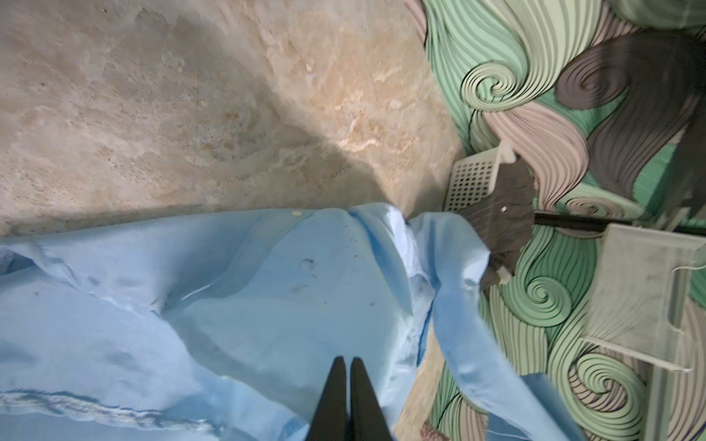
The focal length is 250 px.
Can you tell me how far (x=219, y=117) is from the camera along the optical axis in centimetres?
21.6

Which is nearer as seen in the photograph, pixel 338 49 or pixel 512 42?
pixel 338 49

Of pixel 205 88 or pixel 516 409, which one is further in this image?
pixel 516 409

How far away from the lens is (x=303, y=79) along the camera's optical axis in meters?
0.271

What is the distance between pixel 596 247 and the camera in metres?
0.682

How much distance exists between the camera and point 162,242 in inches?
7.39

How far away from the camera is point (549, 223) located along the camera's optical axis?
75.4cm

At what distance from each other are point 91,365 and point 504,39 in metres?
0.615

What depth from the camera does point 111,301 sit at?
0.571 ft

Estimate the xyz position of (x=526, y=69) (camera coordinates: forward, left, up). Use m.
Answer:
(0.431, -0.312, 0.257)

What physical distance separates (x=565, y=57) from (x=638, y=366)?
656 millimetres

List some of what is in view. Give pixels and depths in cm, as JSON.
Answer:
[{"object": "white basket", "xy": [473, 182], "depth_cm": 51.6}]

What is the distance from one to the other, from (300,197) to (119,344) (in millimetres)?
190

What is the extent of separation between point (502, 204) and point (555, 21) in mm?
394

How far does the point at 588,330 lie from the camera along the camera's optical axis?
0.564 metres

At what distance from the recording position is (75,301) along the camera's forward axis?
162 mm

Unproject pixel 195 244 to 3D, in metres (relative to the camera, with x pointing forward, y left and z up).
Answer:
(0.204, 0.125, -0.014)

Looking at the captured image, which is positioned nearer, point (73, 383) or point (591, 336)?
point (73, 383)
